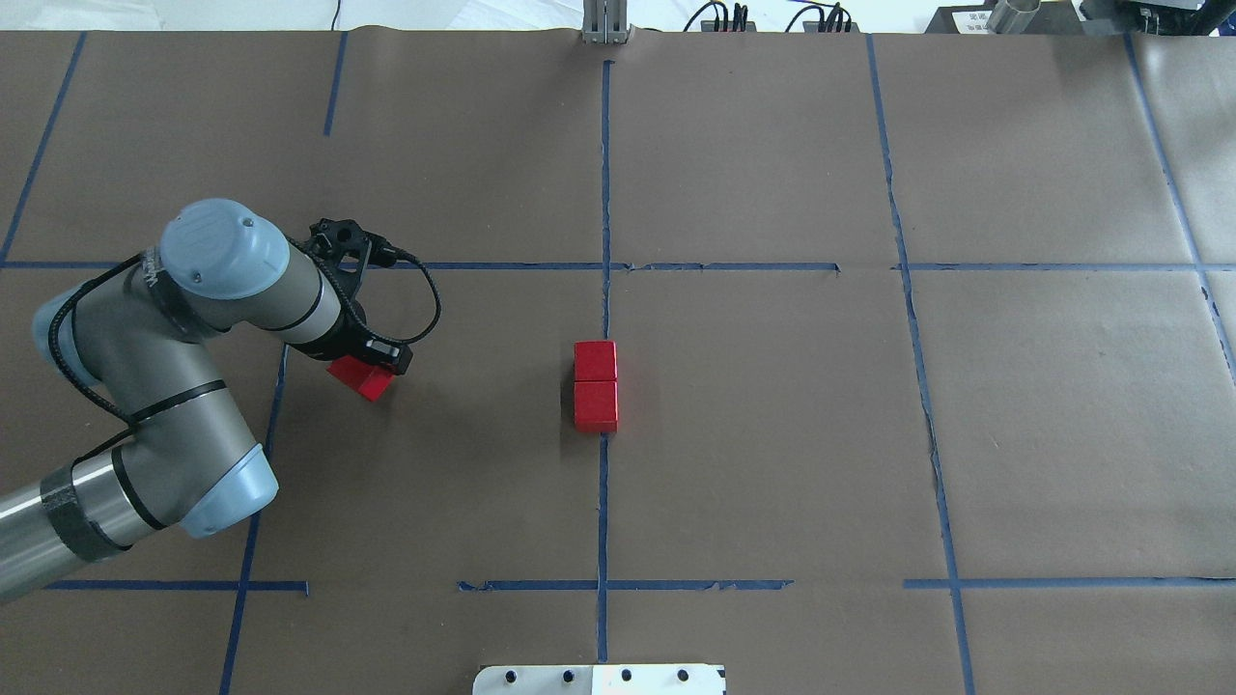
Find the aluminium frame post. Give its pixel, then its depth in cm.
(603, 21), 99.2 cm
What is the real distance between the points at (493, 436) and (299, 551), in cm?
24.9
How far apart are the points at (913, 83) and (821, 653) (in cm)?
80.8
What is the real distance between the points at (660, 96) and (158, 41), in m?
0.765
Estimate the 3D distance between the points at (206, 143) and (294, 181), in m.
0.159
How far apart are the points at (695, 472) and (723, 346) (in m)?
0.166
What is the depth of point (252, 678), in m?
0.716
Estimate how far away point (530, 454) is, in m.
0.810
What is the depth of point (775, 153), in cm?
97.0
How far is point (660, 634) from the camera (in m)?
0.739
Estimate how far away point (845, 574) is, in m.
0.763
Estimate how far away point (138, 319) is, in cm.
51.1
